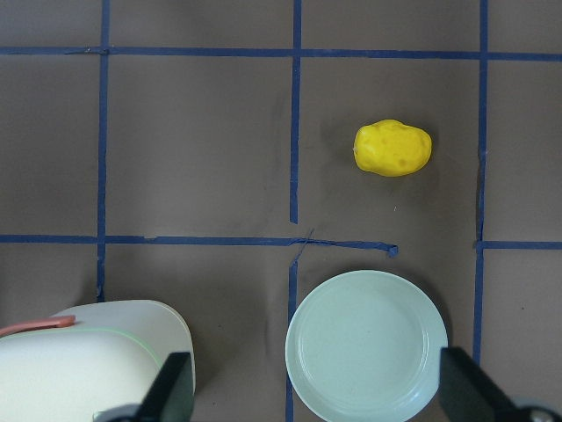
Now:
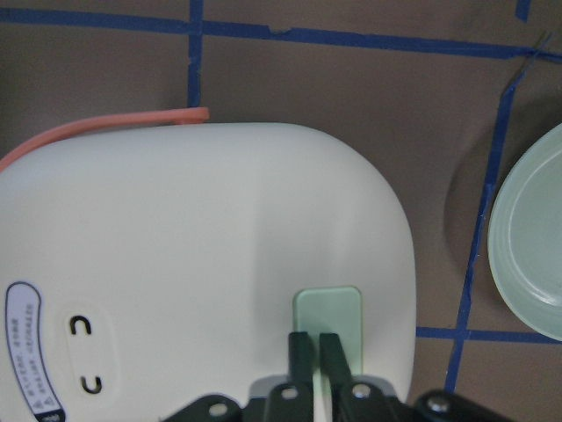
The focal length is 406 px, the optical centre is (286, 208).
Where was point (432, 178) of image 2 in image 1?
[253, 320]
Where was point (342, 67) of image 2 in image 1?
[189, 256]
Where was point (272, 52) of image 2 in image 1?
[147, 250]
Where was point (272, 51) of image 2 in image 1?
[147, 250]
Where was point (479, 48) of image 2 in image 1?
[271, 240]
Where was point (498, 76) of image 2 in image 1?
[285, 256]
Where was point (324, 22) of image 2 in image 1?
[176, 232]
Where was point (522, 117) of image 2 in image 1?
[304, 279]
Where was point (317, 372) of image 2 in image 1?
out of view
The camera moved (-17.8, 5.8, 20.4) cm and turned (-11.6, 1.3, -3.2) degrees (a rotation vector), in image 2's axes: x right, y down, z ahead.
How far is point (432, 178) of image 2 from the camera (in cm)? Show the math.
In image 1: (253, 320)
Lens distortion: small
Corrected for the turn = (253, 320) rotated by (11.6, -1.3, 3.2) degrees = (241, 233)
Shift in x = 241 − 432 = -191 px
Pixels from centre = 241 − 286 = -45 px
Depth = (focal length × move right − pixels from centre × move ahead) ÷ shift = (406 × (-17.8) − (-45) × 20.4) ÷ (-191) = (-7226.8 − (-918)) ÷ (-191) = -6308.8 ÷ (-191) = 33.0 cm
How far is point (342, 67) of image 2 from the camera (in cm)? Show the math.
In image 1: (189, 256)
Lens distortion: small
Corrected for the turn = (189, 256) rotated by (11.6, -1.3, 3.2) degrees = (179, 168)
Shift in x = 179 − 342 = -163 px
Pixels from centre = 179 − 286 = -107 px
Depth = (focal length × move right − pixels from centre × move ahead) ÷ shift = (406 × (-17.8) − (-107) × 20.4) ÷ (-163) = (-7226.8 − (-2182.8)) ÷ (-163) = -5044 ÷ (-163) = 30.9 cm
